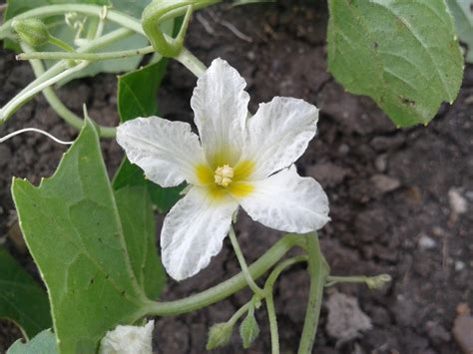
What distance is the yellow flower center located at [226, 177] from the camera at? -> ~25 cm.
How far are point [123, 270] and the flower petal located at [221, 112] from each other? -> ~5 cm.
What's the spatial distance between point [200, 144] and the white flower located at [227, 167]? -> ~1 cm.
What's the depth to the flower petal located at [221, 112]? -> ~25 cm.
